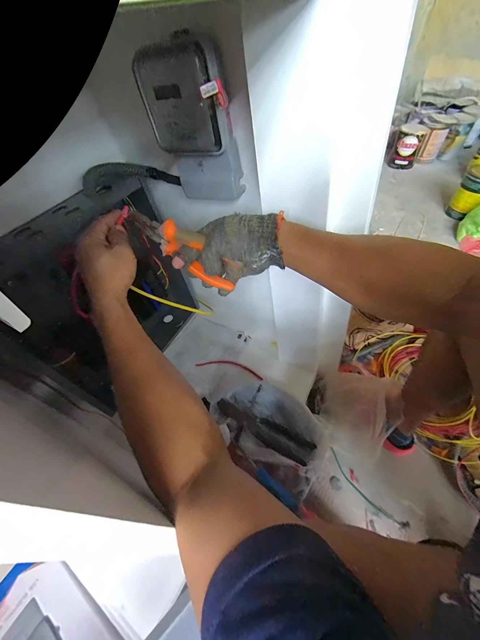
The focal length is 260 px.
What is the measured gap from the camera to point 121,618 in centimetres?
39.2

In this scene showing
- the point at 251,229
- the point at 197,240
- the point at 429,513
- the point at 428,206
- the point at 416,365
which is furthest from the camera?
the point at 428,206

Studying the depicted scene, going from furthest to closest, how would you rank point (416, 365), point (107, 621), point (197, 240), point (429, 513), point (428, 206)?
1. point (428, 206)
2. point (416, 365)
3. point (429, 513)
4. point (107, 621)
5. point (197, 240)

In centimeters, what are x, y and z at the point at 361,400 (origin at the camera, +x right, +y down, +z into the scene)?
(30.5, 20.1, 64.2)

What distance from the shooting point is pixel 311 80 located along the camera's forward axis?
11.10 inches

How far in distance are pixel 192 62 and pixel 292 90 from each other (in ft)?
0.429

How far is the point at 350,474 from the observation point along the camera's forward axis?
0.652 metres

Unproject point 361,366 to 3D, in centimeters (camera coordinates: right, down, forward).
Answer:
(39.0, 14.9, 82.1)

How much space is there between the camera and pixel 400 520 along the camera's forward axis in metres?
0.588

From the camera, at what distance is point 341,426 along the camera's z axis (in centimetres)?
67.6

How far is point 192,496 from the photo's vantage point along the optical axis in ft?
0.698

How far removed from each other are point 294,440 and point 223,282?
40.0 cm

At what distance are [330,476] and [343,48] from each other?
0.787 m

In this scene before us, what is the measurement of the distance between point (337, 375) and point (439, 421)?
30.0cm

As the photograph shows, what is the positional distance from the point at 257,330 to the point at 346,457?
0.416 m

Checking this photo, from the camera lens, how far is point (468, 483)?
607 millimetres

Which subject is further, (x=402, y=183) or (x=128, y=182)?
(x=402, y=183)

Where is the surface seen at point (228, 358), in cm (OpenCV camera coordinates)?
(-3.5, 11.8, 77.6)

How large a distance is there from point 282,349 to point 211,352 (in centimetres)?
24.3

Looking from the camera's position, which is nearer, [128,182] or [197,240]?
[197,240]

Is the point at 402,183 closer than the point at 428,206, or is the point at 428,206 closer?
the point at 428,206

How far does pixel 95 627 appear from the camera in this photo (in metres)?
0.386

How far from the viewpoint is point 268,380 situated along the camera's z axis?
2.285ft
